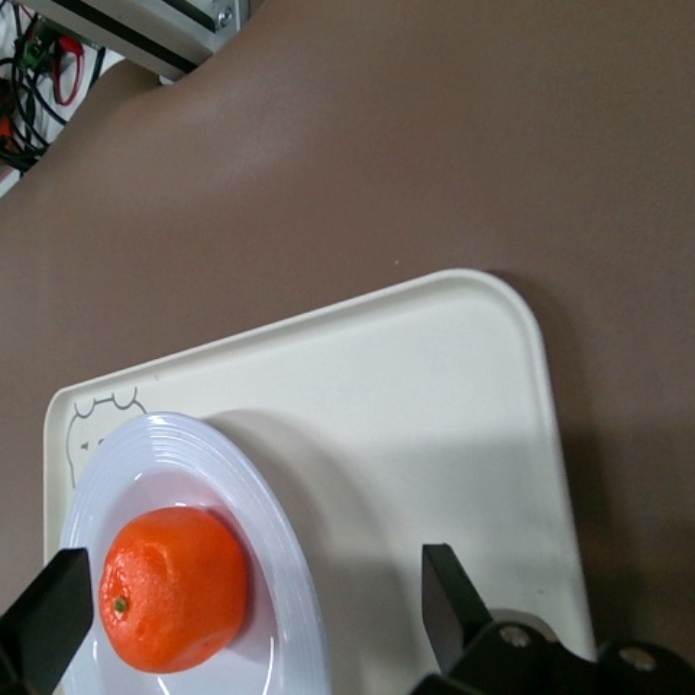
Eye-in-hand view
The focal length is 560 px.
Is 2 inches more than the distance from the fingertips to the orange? nope
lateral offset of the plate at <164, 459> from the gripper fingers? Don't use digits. two inches to the left
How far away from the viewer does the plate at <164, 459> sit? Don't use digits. twelve inches
